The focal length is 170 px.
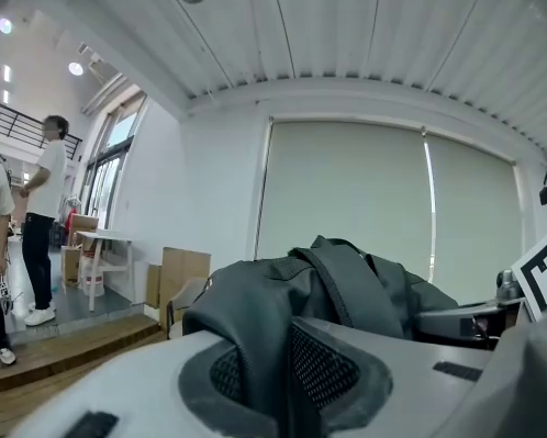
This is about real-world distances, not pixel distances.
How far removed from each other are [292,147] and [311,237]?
95.8 centimetres

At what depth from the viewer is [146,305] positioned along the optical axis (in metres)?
1.504

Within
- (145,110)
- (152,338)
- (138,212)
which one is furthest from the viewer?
(145,110)

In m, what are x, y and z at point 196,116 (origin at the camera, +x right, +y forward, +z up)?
(-1.009, 1.912, 1.354)

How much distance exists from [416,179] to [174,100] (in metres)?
2.790

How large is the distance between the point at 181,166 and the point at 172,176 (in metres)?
0.164

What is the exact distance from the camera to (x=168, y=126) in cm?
205.6

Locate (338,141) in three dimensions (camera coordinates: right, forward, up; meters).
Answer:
(0.659, 1.561, 0.811)

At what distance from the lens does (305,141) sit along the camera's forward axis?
5.426 ft

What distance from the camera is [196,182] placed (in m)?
1.698

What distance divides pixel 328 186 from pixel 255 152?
0.778 meters

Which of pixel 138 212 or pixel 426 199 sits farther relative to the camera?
pixel 138 212

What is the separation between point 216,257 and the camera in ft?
4.839

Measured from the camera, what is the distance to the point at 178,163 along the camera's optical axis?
1.833 m

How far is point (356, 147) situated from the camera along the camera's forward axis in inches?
59.20

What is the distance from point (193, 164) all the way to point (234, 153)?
52.0 centimetres

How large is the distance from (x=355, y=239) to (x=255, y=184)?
1.046 meters

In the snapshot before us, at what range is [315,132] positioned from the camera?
1643 mm

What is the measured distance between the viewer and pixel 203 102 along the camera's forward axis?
5.827 feet

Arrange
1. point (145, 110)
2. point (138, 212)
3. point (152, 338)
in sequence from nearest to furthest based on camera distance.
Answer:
1. point (152, 338)
2. point (138, 212)
3. point (145, 110)

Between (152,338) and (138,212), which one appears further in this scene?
(138,212)

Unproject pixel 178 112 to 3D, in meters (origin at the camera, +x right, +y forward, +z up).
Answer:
(-1.204, 1.788, 1.379)

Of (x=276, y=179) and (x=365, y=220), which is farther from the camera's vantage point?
(x=276, y=179)
